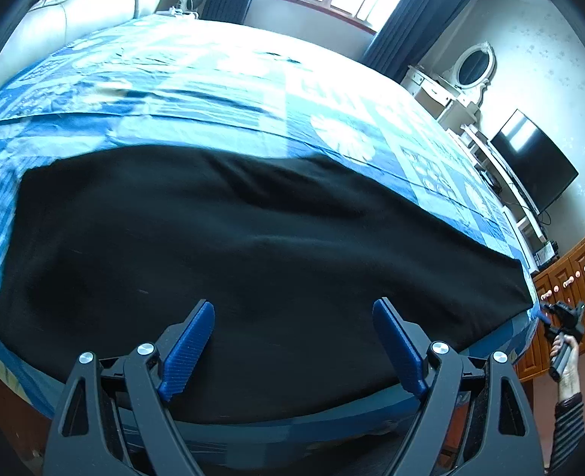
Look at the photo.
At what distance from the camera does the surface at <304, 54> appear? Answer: 735 mm
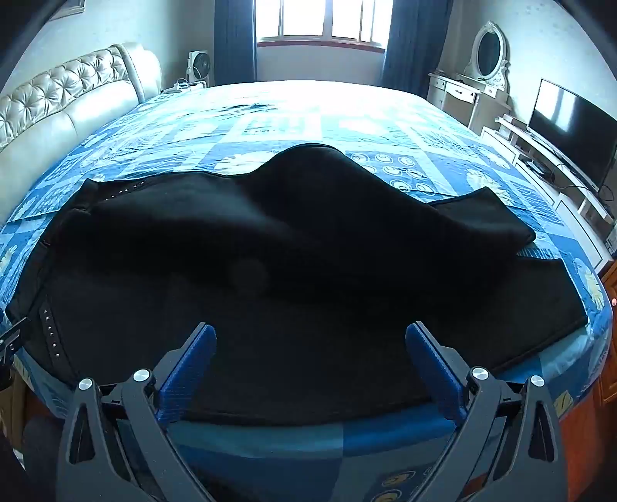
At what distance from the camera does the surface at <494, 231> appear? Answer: 212 mm
